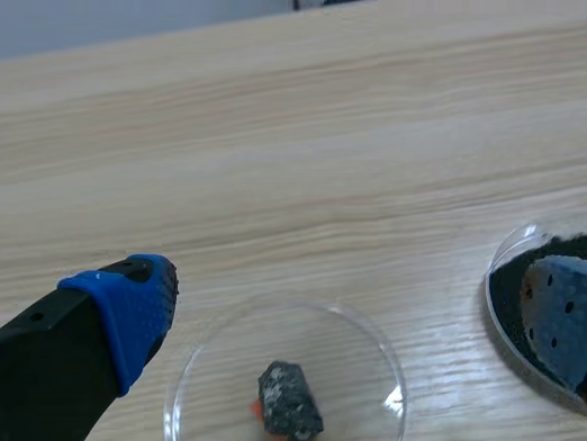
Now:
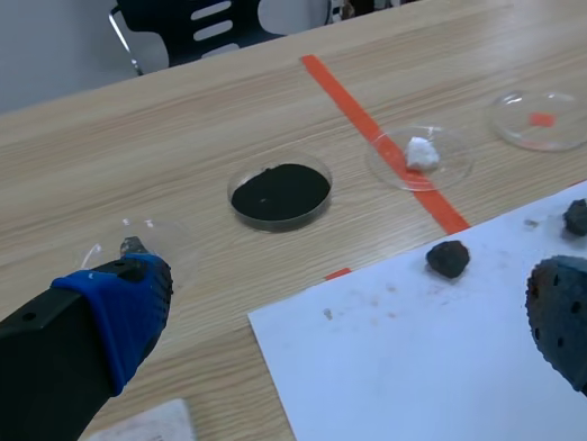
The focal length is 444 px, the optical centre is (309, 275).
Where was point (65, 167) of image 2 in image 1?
[182, 149]
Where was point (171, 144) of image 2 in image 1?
[361, 141]
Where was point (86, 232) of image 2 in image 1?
[193, 295]
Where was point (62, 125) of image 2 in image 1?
[190, 73]
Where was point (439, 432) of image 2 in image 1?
out of view
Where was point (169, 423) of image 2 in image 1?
out of view
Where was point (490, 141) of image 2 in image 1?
out of view
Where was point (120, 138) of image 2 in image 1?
[276, 114]
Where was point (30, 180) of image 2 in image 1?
[126, 163]
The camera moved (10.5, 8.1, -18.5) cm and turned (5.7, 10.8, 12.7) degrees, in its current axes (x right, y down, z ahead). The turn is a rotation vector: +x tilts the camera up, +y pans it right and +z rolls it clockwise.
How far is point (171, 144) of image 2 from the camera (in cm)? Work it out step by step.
Match in image 1: (361, 141)
Lens distortion: small
Corrected for the turn = (361, 141) rotated by (-5.7, -10.8, -12.7) degrees = (252, 189)
Disparity in x = 252 - 171 = 81 px
Pixels from centre = 252 - 309 = -57 px
Depth = (focal length * move right - pixels from centre * move ahead) / disparity = (444 * 10.5 - (-57) * (-18.5)) / 81 = (4662 - 1054.5) / 81 = 3607.5 / 81 = 44.5 cm
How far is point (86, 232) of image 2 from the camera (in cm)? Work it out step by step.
Match in image 1: (193, 295)
Lens distortion: small
Corrected for the turn = (193, 295) rotated by (-5.7, -10.8, -12.7) degrees = (109, 379)
Disparity in y = 379 - 232 = 147 px
Pixels from centre = 379 - 275 = 104 px
Depth = (focal length * move down - pixels from centre * move ahead) / disparity = (444 * 8.1 - 104 * (-18.5)) / 147 = (3596.4 - (-1924)) / 147 = 5520.4 / 147 = 37.6 cm
